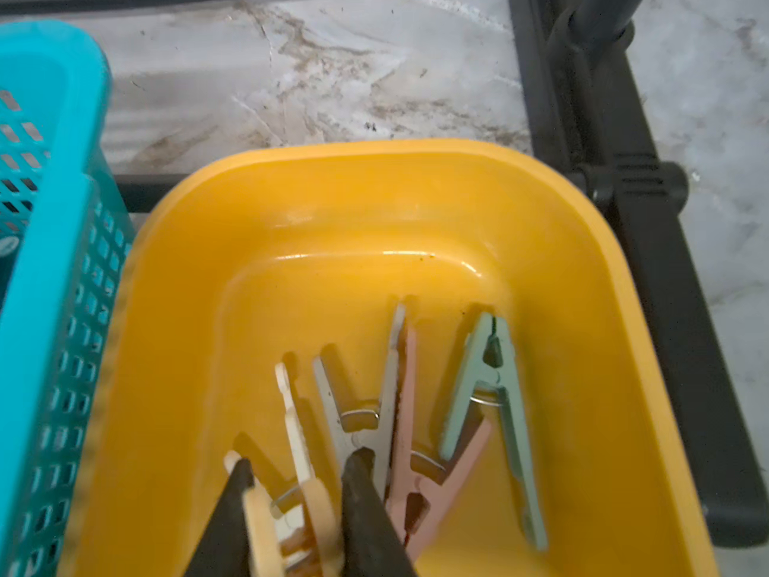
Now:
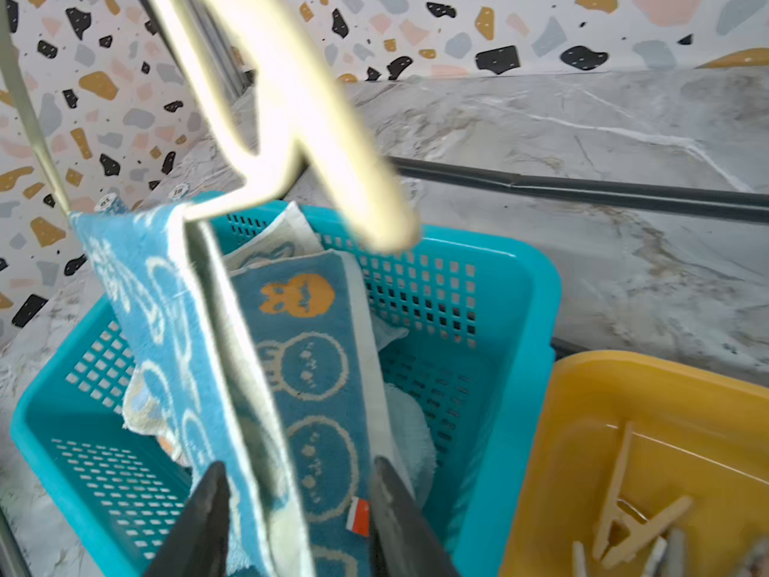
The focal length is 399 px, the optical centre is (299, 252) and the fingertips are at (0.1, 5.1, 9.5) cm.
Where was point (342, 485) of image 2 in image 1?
out of view
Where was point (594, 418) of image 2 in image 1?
[257, 255]
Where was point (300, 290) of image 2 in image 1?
out of view
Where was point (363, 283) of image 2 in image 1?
out of view
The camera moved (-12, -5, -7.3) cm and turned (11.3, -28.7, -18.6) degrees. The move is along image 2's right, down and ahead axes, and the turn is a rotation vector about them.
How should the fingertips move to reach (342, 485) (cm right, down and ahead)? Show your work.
Same point in image 1: out of view, so can't triangulate
Depth by eye ≈ 22.4 cm
Right of the camera ≈ 2.5 cm
Down from the camera ≈ 12.2 cm
Offset = (right, down, depth) - fingertips = (2.5, 12.2, 22.4) - (0.1, 5.1, 9.5) = (2.4, 7.1, 12.9) cm
Would the fingertips close on that exact spot? no
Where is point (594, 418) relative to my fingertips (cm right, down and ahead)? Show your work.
Same point in image 1: (257, 255)
Lens distortion: small
Corrected for the turn = (257, 255) rotated by (-11.3, 28.7, 18.6) degrees = (451, 358)
Parallax in x = 451 - 594 = -143 px
Pixels from centre = 451 - 299 = 152 px
Depth = (focal length × move right - pixels from centre × move ahead) / parallax = (399 × (-12) - 152 × (-7.3)) / (-143) = (-4788 - (-1109.6)) / (-143) = -3678.4 / (-143) = 25.7 cm
Right of the camera ≈ 19.1 cm
Down from the camera ≈ 9.9 cm
Offset = (right, down, depth) - fingertips = (19.1, 9.9, 25.7) - (0.1, 5.1, 9.5) = (19.0, 4.8, 16.2) cm
Would the fingertips close on that exact spot? no
